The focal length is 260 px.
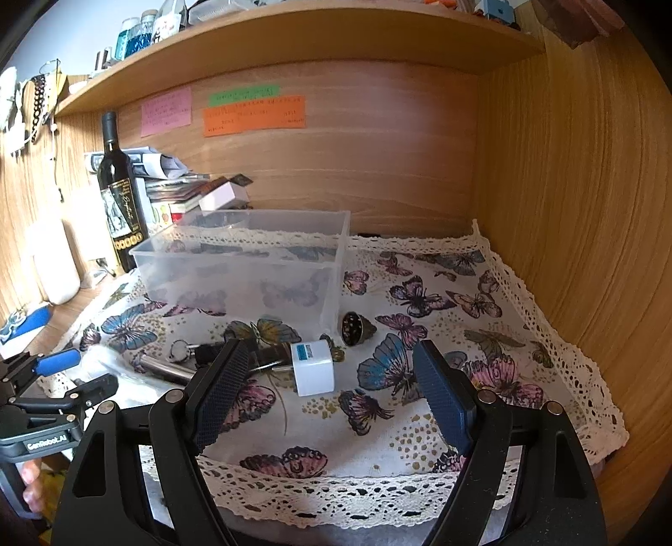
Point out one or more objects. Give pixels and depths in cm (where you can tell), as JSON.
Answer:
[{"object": "metal bar", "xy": [167, 370], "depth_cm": 18.7}, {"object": "butterfly cloth", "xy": [441, 336], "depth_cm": 24.0}, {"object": "white plug cube", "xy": [313, 368], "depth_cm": 17.6}, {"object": "shelf", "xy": [293, 38]}, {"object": "clear plastic bin", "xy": [248, 261]}, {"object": "wine bottle", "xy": [119, 197], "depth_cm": 29.8}]

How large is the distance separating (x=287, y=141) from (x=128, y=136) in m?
0.408

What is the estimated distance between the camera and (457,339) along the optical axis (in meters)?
0.217

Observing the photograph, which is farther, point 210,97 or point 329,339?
point 210,97

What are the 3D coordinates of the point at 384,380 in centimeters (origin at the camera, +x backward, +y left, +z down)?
(-20.0, -4.5, 8.4)

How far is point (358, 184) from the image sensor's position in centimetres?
44.7

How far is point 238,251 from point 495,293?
39.7 centimetres

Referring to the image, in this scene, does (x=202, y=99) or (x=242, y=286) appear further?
(x=202, y=99)

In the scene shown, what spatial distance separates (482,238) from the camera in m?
0.350

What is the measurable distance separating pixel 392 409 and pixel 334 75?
480 millimetres

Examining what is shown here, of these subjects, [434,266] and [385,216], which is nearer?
[434,266]

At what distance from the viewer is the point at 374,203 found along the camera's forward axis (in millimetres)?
463

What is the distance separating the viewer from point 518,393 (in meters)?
0.161

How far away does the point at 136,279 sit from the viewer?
0.328 meters

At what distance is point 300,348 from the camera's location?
18.6 cm

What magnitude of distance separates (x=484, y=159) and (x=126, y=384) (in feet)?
1.854

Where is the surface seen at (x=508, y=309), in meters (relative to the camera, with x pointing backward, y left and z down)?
(-0.272, -0.227, 0.038)

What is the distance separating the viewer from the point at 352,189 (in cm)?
45.4
